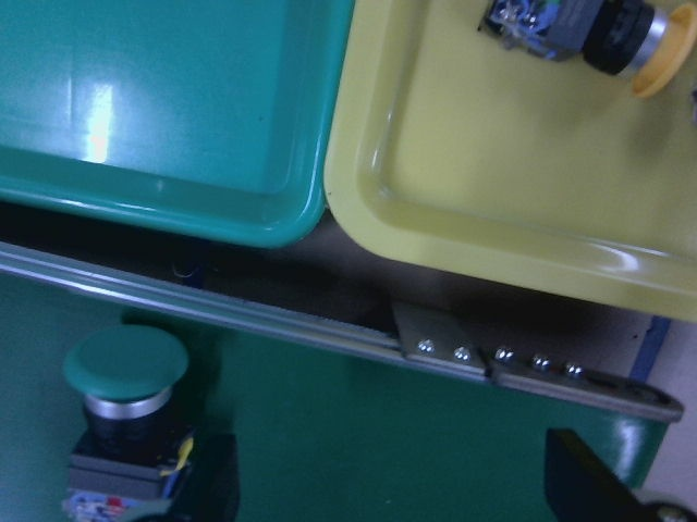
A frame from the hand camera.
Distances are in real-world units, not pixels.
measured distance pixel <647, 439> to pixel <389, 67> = 7 in
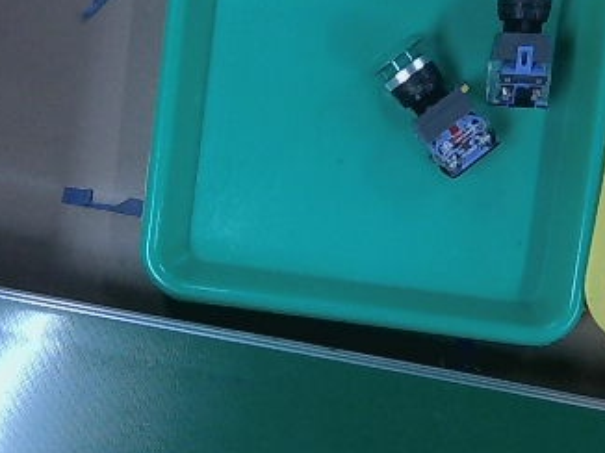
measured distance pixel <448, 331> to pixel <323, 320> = 3 in
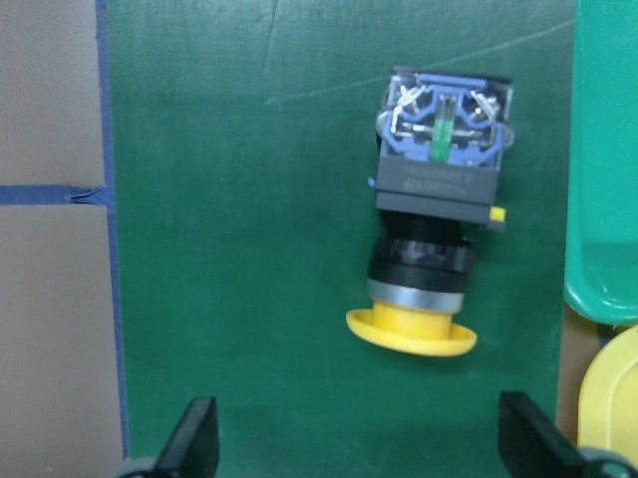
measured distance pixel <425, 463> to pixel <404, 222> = 3 in
